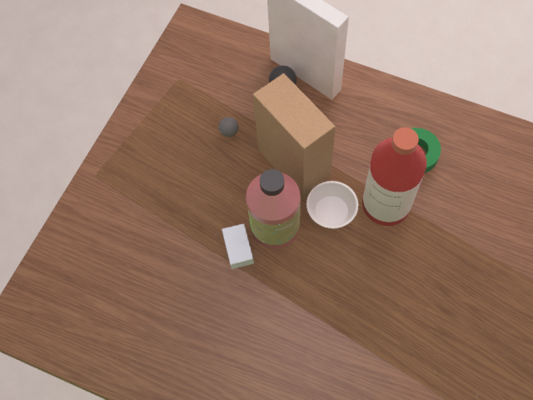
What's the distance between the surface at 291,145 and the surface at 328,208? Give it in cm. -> approximately 13.7 centimeters
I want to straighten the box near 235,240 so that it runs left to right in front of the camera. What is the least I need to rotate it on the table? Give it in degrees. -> approximately 76 degrees
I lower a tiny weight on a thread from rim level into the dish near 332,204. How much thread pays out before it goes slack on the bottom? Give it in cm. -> approximately 2.3 centimeters
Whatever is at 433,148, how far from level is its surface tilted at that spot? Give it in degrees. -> approximately 0 degrees
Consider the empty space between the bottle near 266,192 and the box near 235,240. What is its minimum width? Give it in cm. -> approximately 0.8 centimeters
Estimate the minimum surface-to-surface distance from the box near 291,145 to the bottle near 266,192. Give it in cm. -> approximately 2.2 centimeters
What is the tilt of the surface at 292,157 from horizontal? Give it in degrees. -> approximately 90 degrees
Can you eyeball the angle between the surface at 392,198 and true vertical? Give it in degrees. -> approximately 0 degrees
